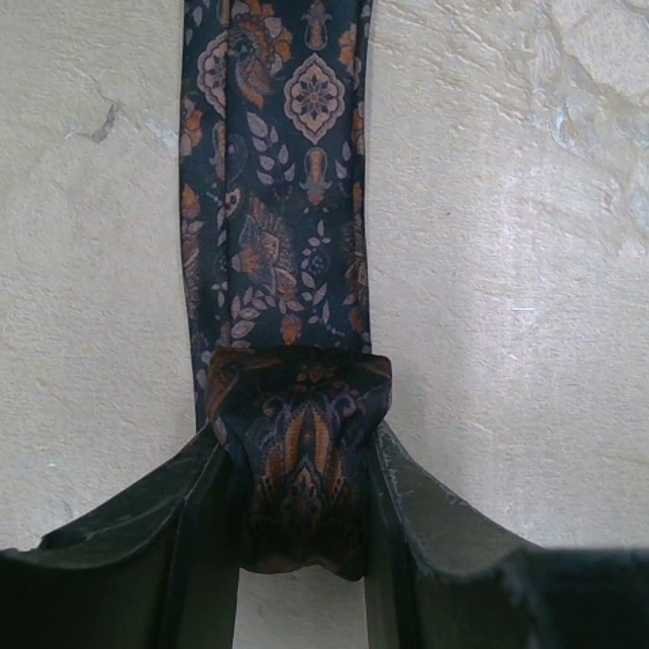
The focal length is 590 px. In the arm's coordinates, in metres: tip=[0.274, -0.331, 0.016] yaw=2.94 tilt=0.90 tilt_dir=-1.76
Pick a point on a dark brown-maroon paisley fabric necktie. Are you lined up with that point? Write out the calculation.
Dark brown-maroon paisley fabric necktie: pixel (292, 381)
Going straight down, the gripper lands at: (305, 422)
Offset right in the image ≈ -0.001 m
Offset up in the image ≈ 0.011 m
Image right, in the arm's axes = (cos(yaw), sin(yaw)) = (cos(2.94), sin(2.94)) = (-0.980, 0.200)
Image up, in the arm's axes = (-sin(yaw), cos(yaw)) = (-0.200, -0.980)
Move = offset right × image right + offset up × image up = -0.001 × (-0.980, 0.200) + 0.011 × (-0.200, -0.980) = (-0.001, -0.011) m
New position = tip + move = (0.274, -0.331) + (-0.001, -0.011) = (0.273, -0.342) m
Length of the move = √((-0.001)² + (-0.011)²) = 0.011 m
Lined up (within 0.02 m)? 0.011 < 0.02, so yes
